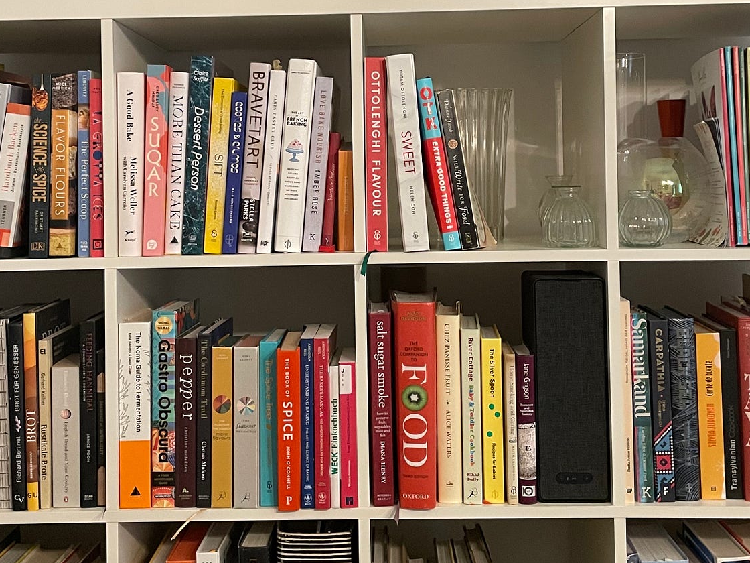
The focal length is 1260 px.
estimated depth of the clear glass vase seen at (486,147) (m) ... 1.92
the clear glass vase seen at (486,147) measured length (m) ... 0.24
